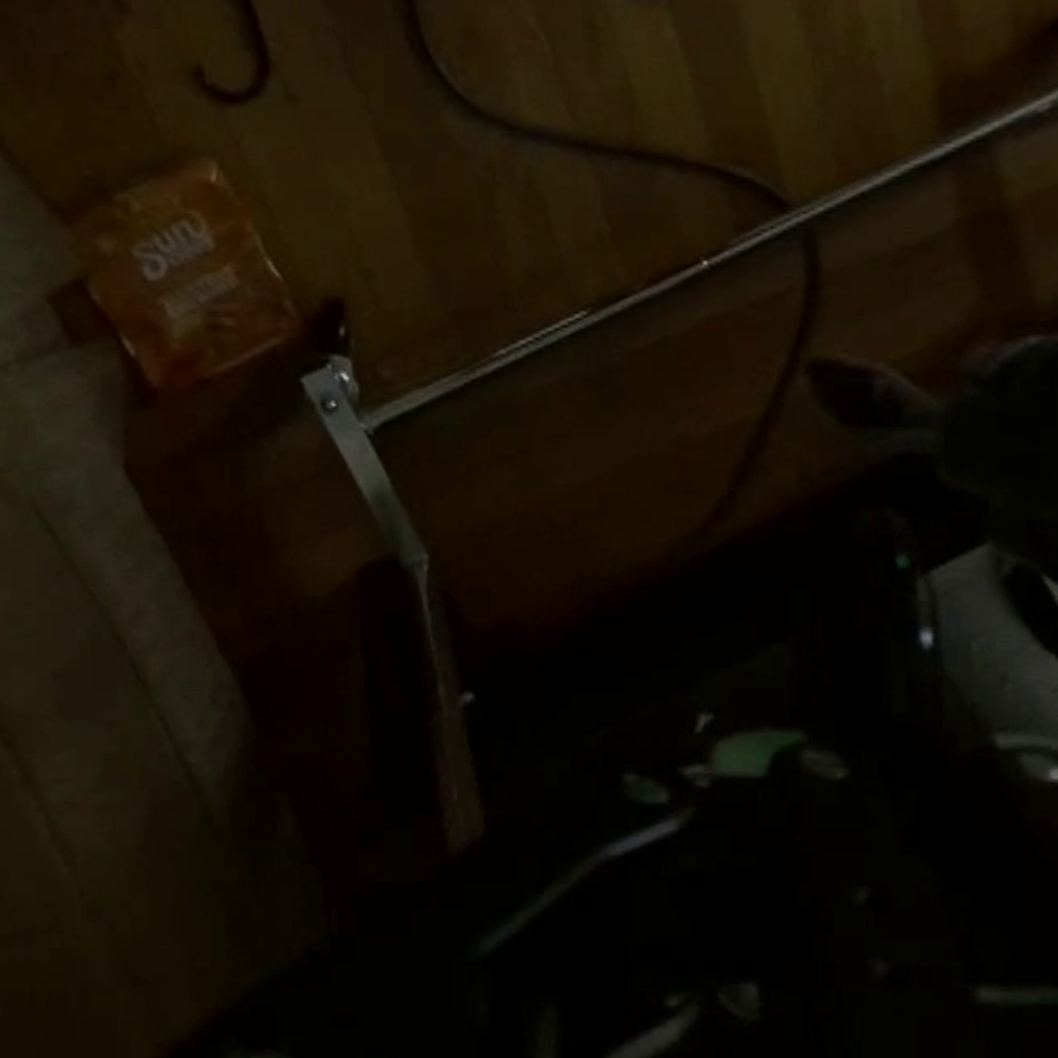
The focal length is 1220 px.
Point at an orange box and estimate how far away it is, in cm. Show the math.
Pixel: (182, 279)
Opposite edges: (108, 315), (257, 240)
Apparent span = √((257 − 108)² + (315 − 240)²) = 167 px
Physical span ≈ 13.4 cm
Depth = focal length × physical span / apparent span = 1220 × 13.4 / 167 = 97.9 cm
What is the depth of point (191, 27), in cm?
93.8
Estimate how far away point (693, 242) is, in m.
1.086
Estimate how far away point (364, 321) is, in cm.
104.3
